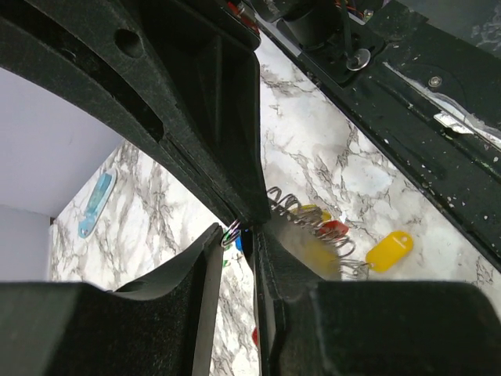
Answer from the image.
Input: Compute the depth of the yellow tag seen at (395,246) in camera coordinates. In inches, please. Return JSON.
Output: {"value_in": 11.0}
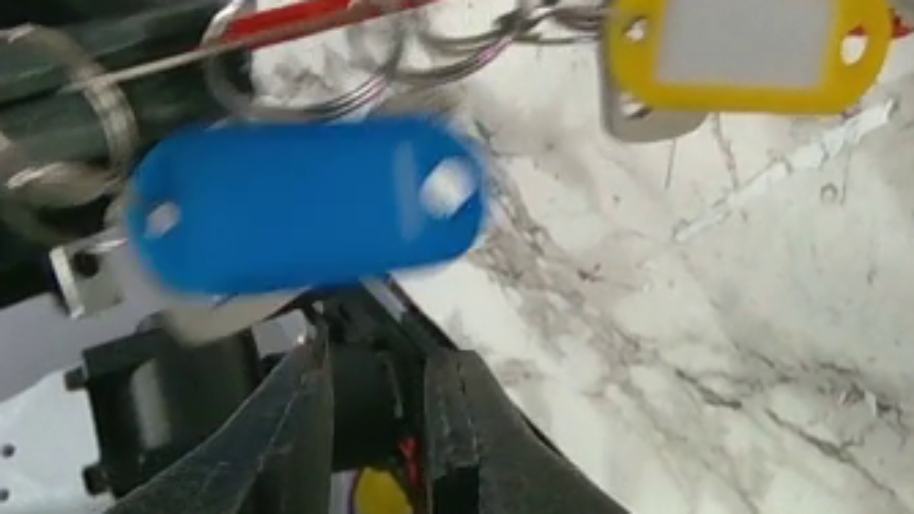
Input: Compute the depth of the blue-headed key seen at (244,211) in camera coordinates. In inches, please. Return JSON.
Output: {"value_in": 5.2}
